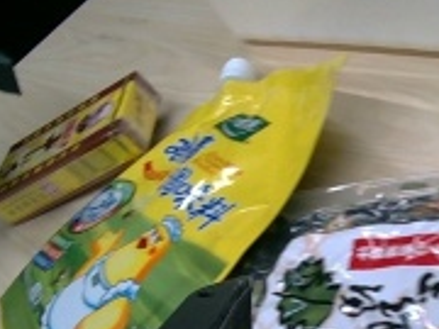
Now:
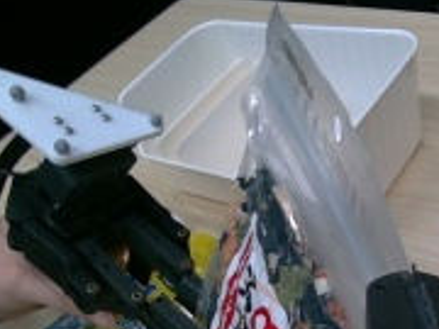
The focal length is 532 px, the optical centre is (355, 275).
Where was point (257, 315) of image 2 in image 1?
moved
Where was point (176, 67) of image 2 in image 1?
out of view
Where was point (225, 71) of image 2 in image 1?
out of view
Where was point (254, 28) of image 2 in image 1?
out of view
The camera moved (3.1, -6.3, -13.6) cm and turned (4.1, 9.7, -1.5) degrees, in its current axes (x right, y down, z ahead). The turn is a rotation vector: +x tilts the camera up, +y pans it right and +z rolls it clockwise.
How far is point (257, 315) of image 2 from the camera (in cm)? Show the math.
Same point in image 1: it moved, so can't triangulate
Depth ≈ 18.5 cm
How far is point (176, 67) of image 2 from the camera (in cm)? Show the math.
Same point in image 1: out of view, so can't triangulate
Depth ≈ 48.3 cm
